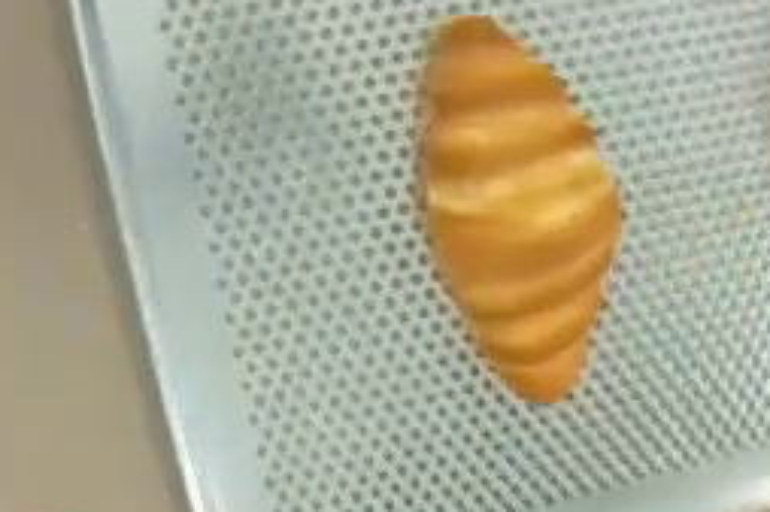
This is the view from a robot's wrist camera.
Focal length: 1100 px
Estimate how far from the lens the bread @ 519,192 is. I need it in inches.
About 14.6 in from the camera.
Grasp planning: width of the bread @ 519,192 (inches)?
My estimate is 2.7 in.
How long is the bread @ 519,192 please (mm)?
Maybe 129 mm.
